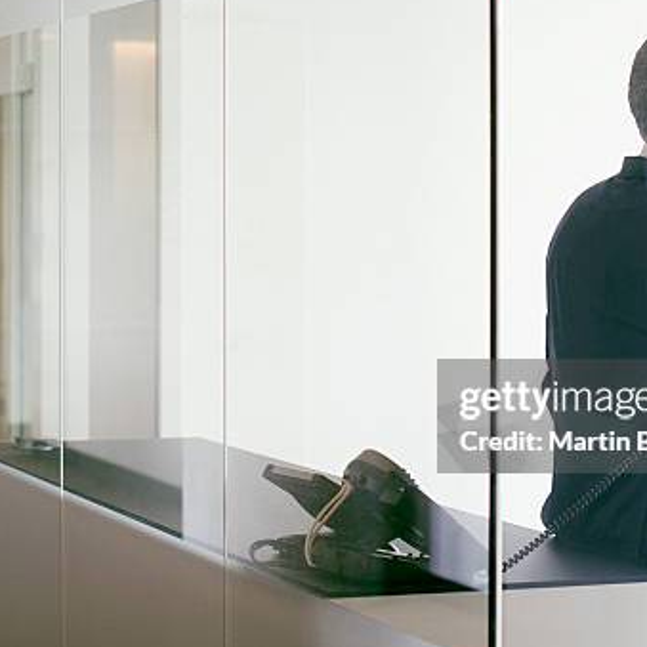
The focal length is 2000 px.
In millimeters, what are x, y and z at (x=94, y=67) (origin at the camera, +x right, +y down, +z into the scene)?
(-435, -485, 3777)

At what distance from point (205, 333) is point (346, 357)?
21.6 inches

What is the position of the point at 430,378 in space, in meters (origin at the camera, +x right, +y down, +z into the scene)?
(0.14, 0.07, 2.56)

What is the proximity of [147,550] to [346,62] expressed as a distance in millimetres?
1172

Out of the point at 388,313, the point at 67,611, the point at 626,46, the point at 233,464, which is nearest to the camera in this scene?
the point at 626,46

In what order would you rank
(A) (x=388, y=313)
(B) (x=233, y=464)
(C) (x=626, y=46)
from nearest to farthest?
(C) (x=626, y=46)
(A) (x=388, y=313)
(B) (x=233, y=464)

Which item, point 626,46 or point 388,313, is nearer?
point 626,46

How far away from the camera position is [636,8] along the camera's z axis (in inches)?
86.8

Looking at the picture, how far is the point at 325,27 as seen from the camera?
9.23ft

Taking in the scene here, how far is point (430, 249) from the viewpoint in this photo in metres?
2.54

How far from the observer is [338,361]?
2.81 metres

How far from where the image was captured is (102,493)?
379 centimetres

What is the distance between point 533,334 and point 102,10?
1.64 m

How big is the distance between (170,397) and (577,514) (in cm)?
126

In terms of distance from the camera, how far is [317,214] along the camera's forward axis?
2859 millimetres

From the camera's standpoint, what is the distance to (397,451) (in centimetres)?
264

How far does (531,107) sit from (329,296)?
59 cm

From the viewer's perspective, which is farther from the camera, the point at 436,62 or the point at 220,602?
the point at 220,602

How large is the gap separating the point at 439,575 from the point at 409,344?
30 cm

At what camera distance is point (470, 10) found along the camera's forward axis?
243 centimetres

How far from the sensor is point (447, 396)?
252 cm

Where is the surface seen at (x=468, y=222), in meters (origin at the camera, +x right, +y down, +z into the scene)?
(0.18, -0.12, 2.46)

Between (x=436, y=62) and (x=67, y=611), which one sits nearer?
(x=436, y=62)
